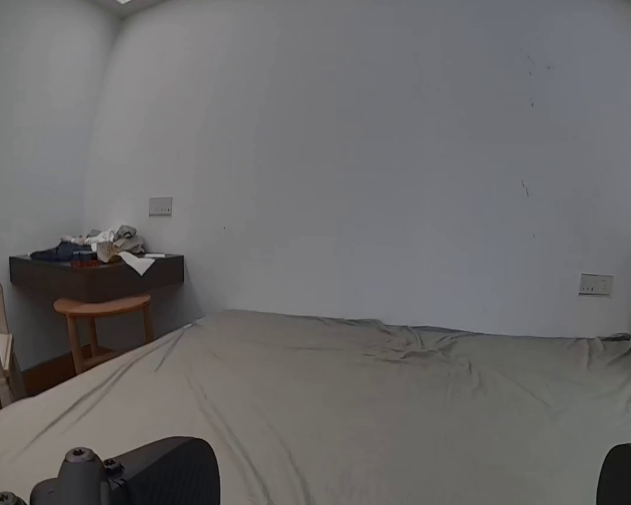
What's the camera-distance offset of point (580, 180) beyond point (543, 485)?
~2.4 feet
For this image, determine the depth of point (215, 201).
~5.6 feet
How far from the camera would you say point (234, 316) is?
~5.1 feet
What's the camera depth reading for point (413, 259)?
~4.6 feet
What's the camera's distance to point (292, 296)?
~5.2 feet
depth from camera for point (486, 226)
~4.3 feet
